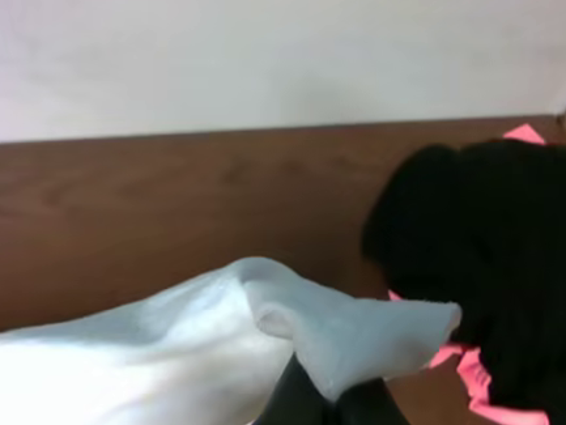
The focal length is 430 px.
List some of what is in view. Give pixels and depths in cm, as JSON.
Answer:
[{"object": "white T-shirt", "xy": [347, 334], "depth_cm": 8.3}, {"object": "black garment", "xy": [518, 264], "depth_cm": 47.5}]

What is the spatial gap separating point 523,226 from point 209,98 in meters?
0.453

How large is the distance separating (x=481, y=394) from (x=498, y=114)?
0.431 meters

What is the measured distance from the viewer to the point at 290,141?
25.65 inches

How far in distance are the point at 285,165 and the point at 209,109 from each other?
13.5 cm

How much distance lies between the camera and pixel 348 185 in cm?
60.4

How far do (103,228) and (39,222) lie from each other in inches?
3.37

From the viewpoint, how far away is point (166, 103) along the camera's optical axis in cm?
61.3

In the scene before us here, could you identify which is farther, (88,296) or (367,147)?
(367,147)

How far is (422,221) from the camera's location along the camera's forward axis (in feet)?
1.696

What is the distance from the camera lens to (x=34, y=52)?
1.779 ft

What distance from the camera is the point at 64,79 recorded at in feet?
1.884

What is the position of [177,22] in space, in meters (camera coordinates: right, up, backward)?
(-0.122, 0.222, -0.509)

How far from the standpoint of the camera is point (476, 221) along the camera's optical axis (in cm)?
50.9

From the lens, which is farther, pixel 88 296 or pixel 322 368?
pixel 88 296

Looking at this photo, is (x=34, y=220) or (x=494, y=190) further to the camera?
(x=34, y=220)

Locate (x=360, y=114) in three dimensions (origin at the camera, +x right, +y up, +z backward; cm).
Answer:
(11.9, 15.0, -63.8)

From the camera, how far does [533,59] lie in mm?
554
